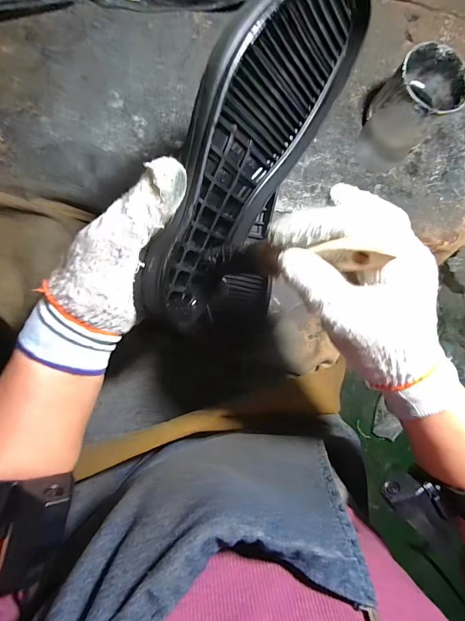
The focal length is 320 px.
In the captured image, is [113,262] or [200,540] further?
[113,262]

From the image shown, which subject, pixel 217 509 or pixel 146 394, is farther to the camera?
pixel 146 394

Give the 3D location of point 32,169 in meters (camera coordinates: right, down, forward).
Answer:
(-0.238, -0.169, 0.397)

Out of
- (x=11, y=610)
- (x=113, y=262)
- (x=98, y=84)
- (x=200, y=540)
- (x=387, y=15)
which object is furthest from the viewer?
(x=387, y=15)

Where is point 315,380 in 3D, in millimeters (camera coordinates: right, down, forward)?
(113, 94, 426)

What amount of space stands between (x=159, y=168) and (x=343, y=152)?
0.34m

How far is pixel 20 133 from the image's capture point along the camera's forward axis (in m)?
0.41

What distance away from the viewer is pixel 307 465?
0.939 feet

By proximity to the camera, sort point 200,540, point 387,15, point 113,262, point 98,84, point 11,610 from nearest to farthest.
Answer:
point 200,540, point 113,262, point 11,610, point 98,84, point 387,15

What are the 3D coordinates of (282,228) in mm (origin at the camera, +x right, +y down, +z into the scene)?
(33, -54, 210)

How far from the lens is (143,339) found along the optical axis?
1.412ft

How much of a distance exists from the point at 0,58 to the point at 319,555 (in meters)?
0.61

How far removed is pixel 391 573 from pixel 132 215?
297 millimetres

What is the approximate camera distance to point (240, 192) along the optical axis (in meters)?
0.27

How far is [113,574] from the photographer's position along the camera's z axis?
18.4 cm

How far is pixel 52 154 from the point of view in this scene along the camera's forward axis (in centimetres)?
40.2

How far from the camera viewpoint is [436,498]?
0.26 metres

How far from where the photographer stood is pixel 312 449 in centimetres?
31.2

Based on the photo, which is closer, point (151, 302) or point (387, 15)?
point (151, 302)

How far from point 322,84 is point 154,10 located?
0.33m

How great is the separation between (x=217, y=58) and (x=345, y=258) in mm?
145

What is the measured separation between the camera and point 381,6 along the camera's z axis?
0.47 meters

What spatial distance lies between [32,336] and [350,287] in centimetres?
21.8
